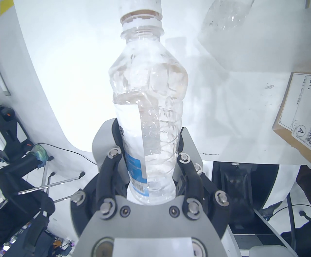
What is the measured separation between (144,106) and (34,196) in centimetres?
169.4

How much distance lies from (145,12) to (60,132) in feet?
4.997

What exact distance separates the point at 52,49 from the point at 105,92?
12.7 cm

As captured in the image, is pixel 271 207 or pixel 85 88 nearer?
pixel 85 88

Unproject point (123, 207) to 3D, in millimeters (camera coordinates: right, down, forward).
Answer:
(-15, 41, 60)

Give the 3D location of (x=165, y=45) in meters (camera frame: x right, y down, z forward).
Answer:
(0.021, -0.123, 0.165)

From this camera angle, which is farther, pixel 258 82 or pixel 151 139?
pixel 258 82

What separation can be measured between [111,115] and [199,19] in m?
0.216

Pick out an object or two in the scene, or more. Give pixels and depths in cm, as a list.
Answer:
- bottle (148,110): 8.2 cm

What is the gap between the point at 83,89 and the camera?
0.757ft

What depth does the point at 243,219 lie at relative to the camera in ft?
1.949

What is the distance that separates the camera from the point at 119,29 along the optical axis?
0.548 ft

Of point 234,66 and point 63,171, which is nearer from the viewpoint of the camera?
point 234,66

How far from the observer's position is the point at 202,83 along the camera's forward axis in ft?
0.588

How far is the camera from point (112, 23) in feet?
0.541

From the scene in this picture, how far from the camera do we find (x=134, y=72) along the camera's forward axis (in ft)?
0.241

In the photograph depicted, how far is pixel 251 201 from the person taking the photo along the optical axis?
607 mm

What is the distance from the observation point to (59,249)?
3.404 m
